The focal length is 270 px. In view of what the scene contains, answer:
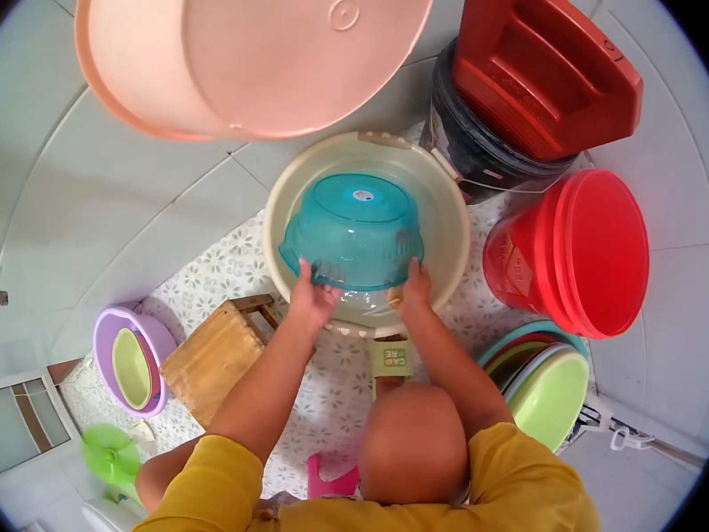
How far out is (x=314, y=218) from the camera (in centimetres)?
49.4

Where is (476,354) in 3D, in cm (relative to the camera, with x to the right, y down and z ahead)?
(34.6, 24.9, 68.4)

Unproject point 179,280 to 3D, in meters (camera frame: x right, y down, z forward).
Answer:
(-0.545, 0.045, 0.724)

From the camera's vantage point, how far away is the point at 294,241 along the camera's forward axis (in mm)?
524

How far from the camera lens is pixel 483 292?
706mm

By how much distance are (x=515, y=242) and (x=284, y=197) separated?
1.655 ft

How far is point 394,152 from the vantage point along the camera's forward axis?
1.975ft

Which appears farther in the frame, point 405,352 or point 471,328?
point 471,328

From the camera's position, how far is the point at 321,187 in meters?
0.500

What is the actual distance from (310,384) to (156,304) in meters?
0.573

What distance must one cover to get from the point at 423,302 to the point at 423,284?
0.040 meters

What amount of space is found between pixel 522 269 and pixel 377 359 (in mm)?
393

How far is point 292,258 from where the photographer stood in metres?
0.514

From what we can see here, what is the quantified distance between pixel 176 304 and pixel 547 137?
3.224 feet

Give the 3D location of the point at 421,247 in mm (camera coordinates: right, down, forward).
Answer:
(143, -40, 569)

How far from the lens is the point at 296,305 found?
0.399m

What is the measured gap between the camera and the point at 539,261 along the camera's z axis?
0.400 meters

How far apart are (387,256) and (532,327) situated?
0.383 meters

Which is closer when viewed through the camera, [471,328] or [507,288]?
[507,288]

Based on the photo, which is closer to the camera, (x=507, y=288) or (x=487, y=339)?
(x=507, y=288)

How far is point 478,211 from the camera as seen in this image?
0.715m
